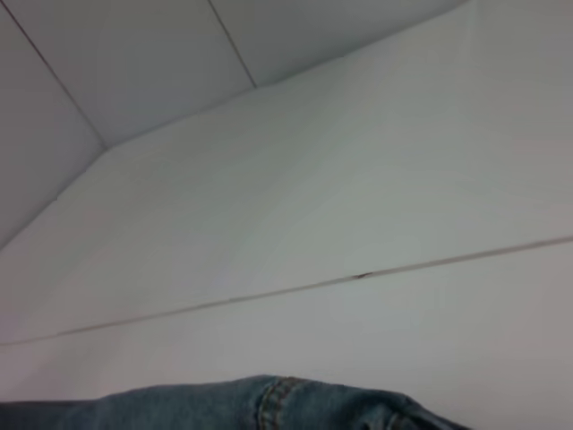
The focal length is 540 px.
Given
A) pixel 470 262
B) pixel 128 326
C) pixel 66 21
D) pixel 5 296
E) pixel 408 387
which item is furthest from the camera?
pixel 66 21

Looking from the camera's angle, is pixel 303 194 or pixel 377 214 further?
pixel 303 194

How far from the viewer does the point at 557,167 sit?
0.372m

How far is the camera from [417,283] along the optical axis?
0.341m

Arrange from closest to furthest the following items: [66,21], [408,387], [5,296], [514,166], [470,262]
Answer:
[408,387]
[470,262]
[514,166]
[5,296]
[66,21]

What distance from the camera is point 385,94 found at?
64.7cm

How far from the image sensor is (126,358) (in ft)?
1.436

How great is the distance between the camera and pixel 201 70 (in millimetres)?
934

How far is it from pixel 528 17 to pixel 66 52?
747mm

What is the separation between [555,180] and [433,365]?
0.535 feet

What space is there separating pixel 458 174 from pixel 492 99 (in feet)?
0.395

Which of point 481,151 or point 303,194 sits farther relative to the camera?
point 303,194

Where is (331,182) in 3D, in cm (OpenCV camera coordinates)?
(3.8, -3.3, 52.0)

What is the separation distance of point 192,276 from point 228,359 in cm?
14.4

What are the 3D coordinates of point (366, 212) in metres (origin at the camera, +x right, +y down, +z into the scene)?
(0.061, -0.003, 0.443)

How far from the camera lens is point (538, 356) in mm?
258

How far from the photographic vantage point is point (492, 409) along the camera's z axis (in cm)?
24.7

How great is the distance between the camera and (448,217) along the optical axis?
384 mm

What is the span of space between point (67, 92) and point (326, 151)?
2.107 feet

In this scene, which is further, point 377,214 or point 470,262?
point 377,214

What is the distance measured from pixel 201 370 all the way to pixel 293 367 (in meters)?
0.078

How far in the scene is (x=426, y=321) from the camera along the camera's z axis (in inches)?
12.26

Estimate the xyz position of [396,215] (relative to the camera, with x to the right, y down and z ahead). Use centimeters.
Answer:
(8.0, -0.1, 41.8)
